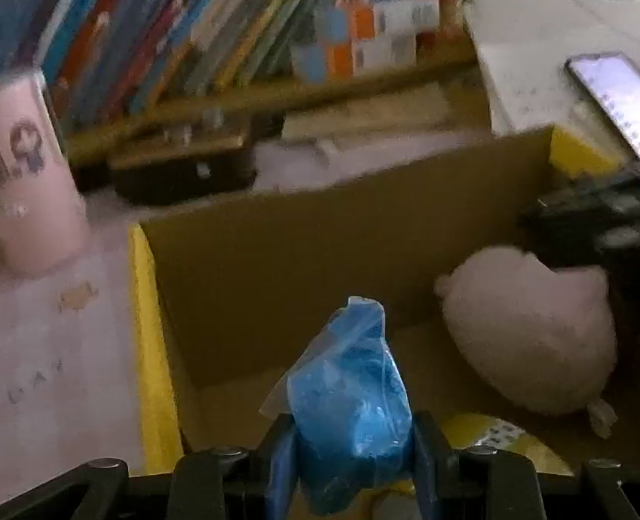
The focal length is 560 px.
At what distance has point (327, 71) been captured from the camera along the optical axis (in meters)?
0.631

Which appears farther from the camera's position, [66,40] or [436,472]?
[66,40]

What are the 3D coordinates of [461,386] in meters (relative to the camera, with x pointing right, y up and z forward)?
(0.078, -0.070, 0.299)

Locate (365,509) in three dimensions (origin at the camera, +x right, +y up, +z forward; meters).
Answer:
(0.021, -0.118, 0.248)

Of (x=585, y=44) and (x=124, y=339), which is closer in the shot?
(x=124, y=339)

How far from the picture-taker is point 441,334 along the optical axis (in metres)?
0.333

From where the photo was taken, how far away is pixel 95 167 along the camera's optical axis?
56.3 cm

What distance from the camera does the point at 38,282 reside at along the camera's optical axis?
43.9 centimetres

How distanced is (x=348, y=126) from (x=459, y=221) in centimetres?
30.6

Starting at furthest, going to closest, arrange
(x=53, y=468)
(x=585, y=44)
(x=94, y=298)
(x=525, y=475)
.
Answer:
(x=585, y=44) > (x=94, y=298) > (x=53, y=468) > (x=525, y=475)

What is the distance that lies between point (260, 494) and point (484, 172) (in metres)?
0.241

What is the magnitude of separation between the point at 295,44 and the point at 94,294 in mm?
394

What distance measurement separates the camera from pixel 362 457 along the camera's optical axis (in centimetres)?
12.6

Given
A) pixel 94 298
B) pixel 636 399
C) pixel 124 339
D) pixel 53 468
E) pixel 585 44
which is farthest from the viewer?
pixel 585 44

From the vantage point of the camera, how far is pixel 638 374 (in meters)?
0.262

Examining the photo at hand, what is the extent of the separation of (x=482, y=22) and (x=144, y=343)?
0.521m

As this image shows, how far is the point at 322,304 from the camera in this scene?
31.3cm

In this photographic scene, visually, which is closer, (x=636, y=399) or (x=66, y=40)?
(x=636, y=399)

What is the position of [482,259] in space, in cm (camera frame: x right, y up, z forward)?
(8.6, 0.1, 29.3)

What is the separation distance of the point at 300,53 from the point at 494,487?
0.627 m

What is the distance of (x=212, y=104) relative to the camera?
61.7 centimetres

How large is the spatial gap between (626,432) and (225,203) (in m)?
0.232

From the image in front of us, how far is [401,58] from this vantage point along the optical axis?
649 mm
